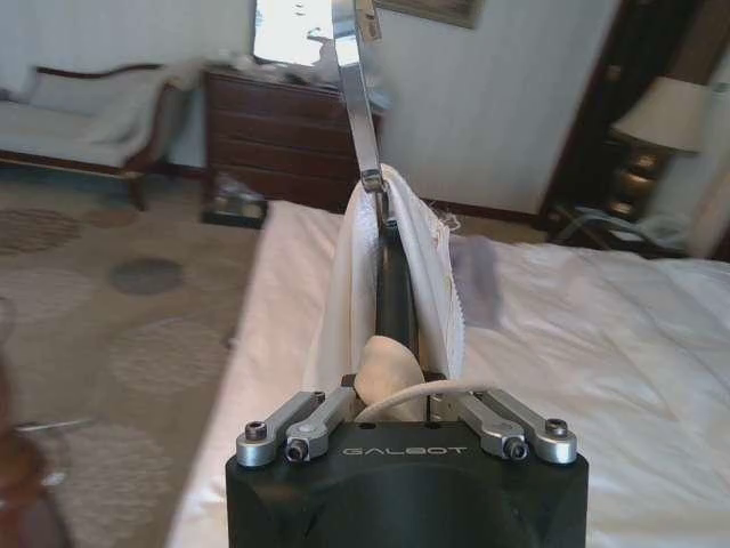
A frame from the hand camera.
### depth from camera for the spot at pixel x=45, y=123
Give it in meters.
2.70 metres or so.

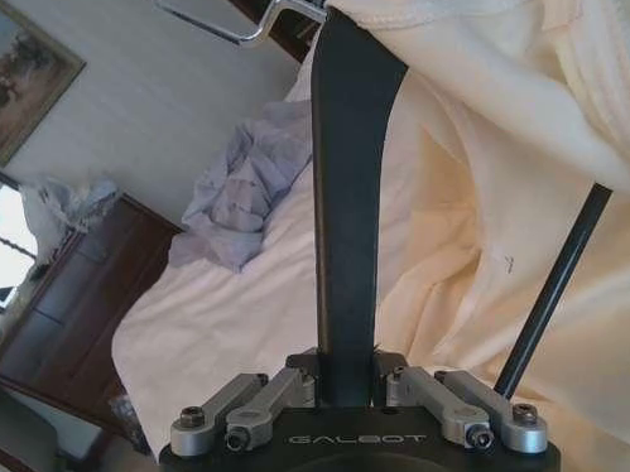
### depth from camera for the spot at pixel x=71, y=66
Give it in meters.
2.93 metres or so.

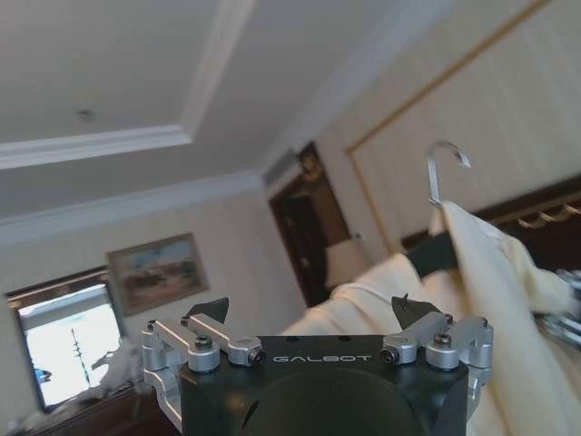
### depth from camera for the spot at pixel x=66, y=290
Give it in meters.
2.87 metres or so.

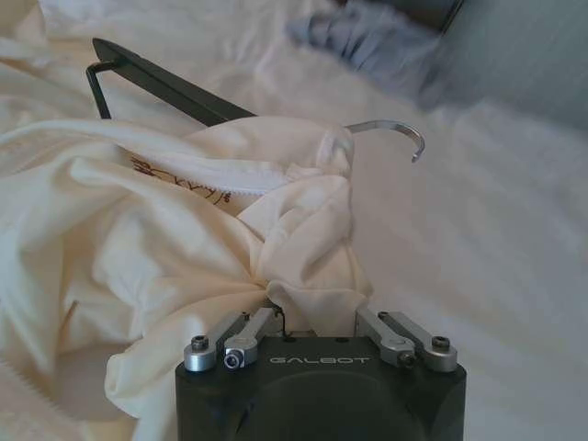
### depth from camera for the spot at pixel x=325, y=74
Give it in meters.
0.75 metres or so.

